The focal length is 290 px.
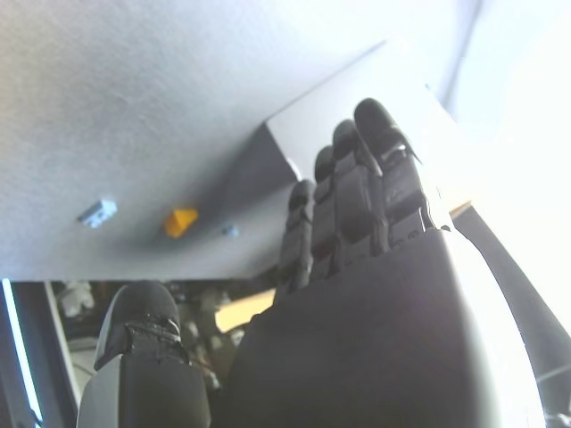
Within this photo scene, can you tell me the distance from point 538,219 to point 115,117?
557 millimetres

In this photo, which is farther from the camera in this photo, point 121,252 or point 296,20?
point 121,252

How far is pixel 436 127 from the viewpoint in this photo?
0.830ft

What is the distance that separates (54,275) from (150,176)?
0.703 feet

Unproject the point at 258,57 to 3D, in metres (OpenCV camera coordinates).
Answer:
(-0.037, -0.132, 0.228)

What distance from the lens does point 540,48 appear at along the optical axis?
27.7 cm

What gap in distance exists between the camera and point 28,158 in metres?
0.211

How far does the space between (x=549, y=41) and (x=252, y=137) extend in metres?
0.297

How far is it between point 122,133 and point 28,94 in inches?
2.49

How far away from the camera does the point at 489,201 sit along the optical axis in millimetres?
529

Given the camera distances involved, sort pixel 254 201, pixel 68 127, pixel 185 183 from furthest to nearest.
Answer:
pixel 254 201 → pixel 185 183 → pixel 68 127

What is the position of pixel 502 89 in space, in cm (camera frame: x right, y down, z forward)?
(23.8, -16.7, 35.1)

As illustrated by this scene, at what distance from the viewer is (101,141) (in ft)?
0.751

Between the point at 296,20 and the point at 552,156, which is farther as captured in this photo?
the point at 552,156

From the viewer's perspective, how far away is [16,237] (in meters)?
0.278

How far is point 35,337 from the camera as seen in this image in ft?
1.689

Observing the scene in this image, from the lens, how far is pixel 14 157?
205 millimetres

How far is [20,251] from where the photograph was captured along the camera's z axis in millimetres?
298

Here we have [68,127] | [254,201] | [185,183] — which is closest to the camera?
[68,127]

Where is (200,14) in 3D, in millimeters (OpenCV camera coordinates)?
(-65, -132, 180)

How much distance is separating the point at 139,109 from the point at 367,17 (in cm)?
19.8

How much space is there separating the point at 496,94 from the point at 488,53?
0.169 feet

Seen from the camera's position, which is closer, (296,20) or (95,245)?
(296,20)
